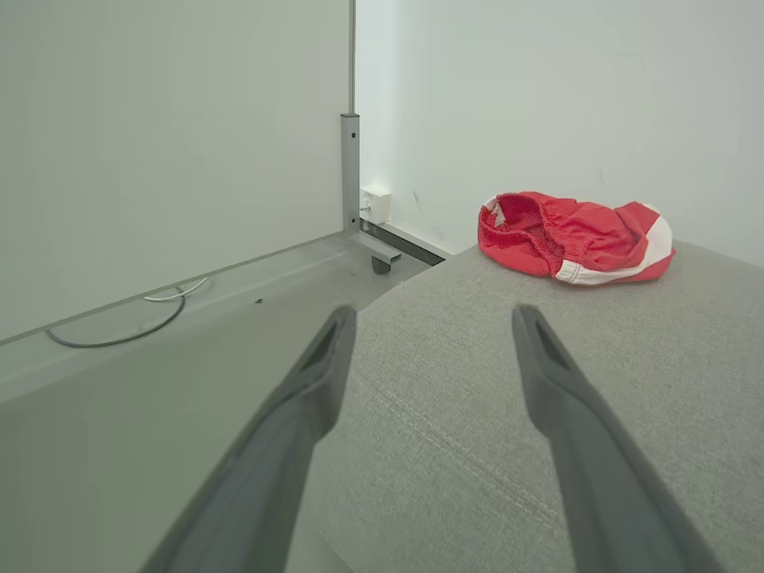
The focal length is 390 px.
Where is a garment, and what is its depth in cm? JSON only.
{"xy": [574, 238], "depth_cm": 40.6}
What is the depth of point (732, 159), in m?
0.60
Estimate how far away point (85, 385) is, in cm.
63.1
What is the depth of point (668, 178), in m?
0.67
